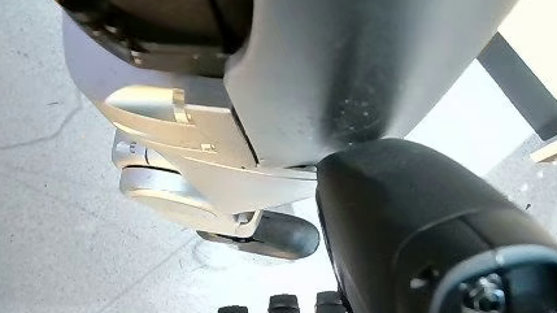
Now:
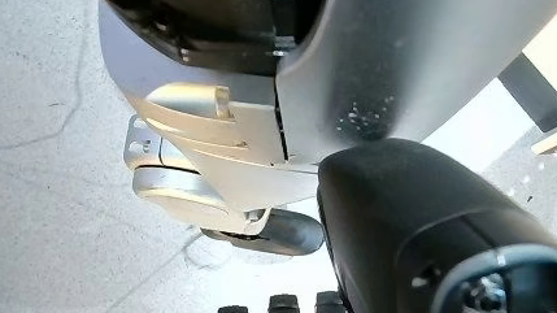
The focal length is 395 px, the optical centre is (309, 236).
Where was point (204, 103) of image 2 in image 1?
[162, 106]
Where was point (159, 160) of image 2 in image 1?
[145, 160]
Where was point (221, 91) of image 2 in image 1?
[177, 94]
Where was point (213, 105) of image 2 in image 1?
[171, 108]
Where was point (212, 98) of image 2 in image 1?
[169, 100]
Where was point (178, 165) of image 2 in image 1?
[163, 166]
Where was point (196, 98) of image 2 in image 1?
[154, 100]
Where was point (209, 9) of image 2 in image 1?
[152, 12]
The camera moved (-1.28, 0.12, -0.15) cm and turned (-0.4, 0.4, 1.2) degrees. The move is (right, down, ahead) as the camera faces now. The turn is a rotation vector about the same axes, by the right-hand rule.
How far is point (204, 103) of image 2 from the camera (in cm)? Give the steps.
Match in image 1: (162, 106)
Lens distortion: small
With the camera's turn undone = (162, 106) rotated by (0.4, -0.4, -1.2) degrees = (156, 106)
Disparity in x = 156 - 204 = -48 px
Pixels from centre = 156 - 309 = -153 px
Depth = (focal length * move right - pixels from centre * move ahead) / disparity = (395 * (-1.28) - (-153) * (-0.15)) / (-48) = (-505.6 - 22.95) / (-48) = -528.55 / (-48) = 11.0 cm
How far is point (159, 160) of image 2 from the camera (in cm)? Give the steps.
Match in image 1: (145, 160)
Lens distortion: small
With the camera's turn undone = (145, 160) rotated by (0.4, -0.4, -1.2) degrees = (140, 160)
Disparity in x = 140 - 159 = -19 px
Pixels from centre = 140 - 309 = -169 px
Depth = (focal length * move right - pixels from centre * move ahead) / disparity = (395 * (-1.28) - (-169) * (-0.15)) / (-19) = (-505.6 - 25.35) / (-19) = -530.95 / (-19) = 27.9 cm
